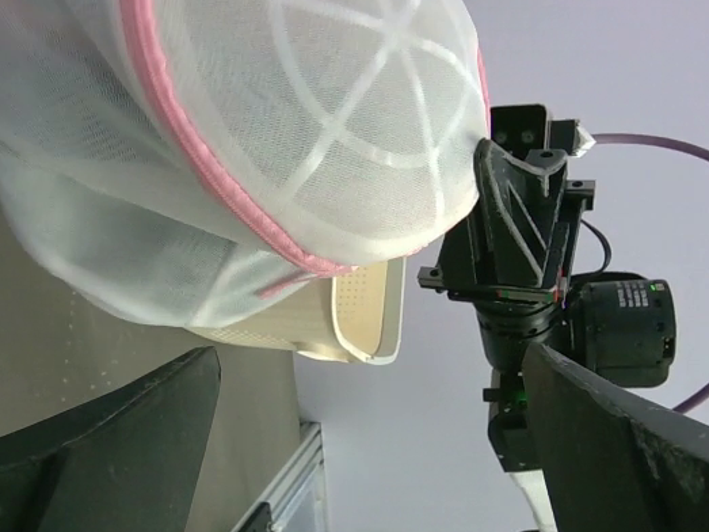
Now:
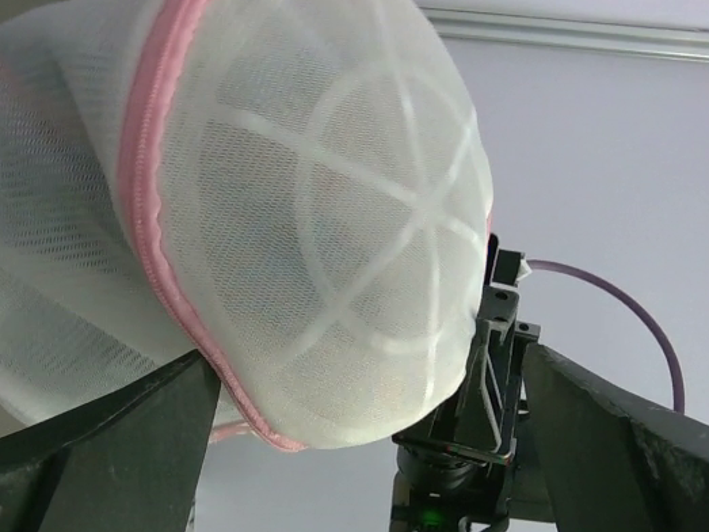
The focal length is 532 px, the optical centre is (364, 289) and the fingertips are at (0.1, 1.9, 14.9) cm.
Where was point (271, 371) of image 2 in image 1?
[290, 193]
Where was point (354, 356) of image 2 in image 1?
[359, 172]
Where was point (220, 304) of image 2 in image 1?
[232, 138]
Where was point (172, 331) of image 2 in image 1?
[198, 189]
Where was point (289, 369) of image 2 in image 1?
[305, 189]
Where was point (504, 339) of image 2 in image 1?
[549, 189]
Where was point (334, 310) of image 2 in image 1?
[331, 131]
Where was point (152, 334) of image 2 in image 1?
[186, 198]
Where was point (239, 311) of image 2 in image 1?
[249, 141]
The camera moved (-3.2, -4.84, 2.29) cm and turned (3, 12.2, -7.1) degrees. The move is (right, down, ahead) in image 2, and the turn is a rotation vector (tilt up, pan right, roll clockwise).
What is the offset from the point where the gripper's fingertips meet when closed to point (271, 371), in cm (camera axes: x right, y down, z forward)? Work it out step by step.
In image 1: (290, 193)
Lens distortion: small
Corrected for the turn = (290, 193) rotated by (-3, -12.2, 7.1) degrees = (182, 201)
Parallax in y = 201 − 371 = -170 px
Pixels from centre = 201 − 289 = -88 px
Depth = (focal length × move down − pixels from centre × move ahead) / parallax = (532 × (-4.84) − (-88) × 2.29) / (-170) = (-2574.88 − (-201.52)) / (-170) = -2373.36 / (-170) = 14.0 cm
Right of the camera = (x − centre x) × depth / focal length = (271 − 364) × 14.0 / 532 = -2.4 cm
Down from the camera = (y − centre y) × depth / focal length = (371 − 289) × 14.0 / 532 = 2.2 cm
Offset = (right, down, depth) − fingertips = (-2.4, 2.2, 14.0) − (0.1, 1.9, 14.9) = (-2.5, 0.3, -0.9) cm
Between the fingers? maybe
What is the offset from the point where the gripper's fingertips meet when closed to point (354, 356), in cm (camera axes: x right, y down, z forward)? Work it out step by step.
In image 1: (359, 172)
Lens distortion: small
Corrected for the turn = (359, 172) rotated by (-3, -12.2, 7.1) degrees = (258, 192)
Parallax in y = 192 − 356 = -164 px
Pixels from centre = 192 − 289 = -97 px
Depth = (focal length × move down − pixels from centre × move ahead) / parallax = (532 × (-4.84) − (-97) × 2.29) / (-164) = (-2574.88 − (-222.13)) / (-164) = -2352.75 / (-164) = 14.3 cm
Right of the camera = (x − centre x) × depth / focal length = (354 − 364) × 14.3 / 532 = -0.3 cm
Down from the camera = (y − centre y) × depth / focal length = (356 − 289) × 14.3 / 532 = 1.8 cm
Offset = (right, down, depth) − fingertips = (-0.3, 1.8, 14.3) − (0.1, 1.9, 14.9) = (-0.4, -0.1, -0.6) cm
Between the fingers? yes
